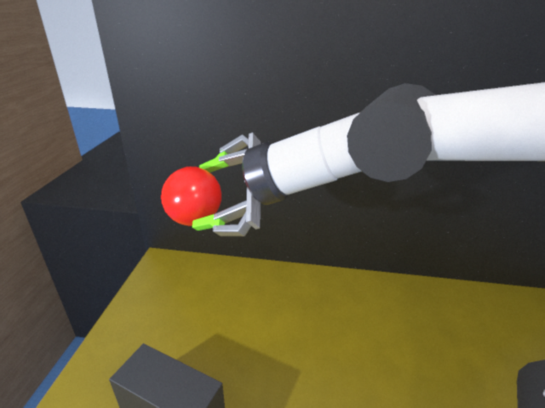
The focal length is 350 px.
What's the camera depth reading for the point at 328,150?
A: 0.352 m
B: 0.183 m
A
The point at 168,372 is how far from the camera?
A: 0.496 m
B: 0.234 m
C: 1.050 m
A
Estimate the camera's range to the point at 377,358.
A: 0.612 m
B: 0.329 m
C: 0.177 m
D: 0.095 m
A
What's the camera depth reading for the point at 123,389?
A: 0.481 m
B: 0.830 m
A
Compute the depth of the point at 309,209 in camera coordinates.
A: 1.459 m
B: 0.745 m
B
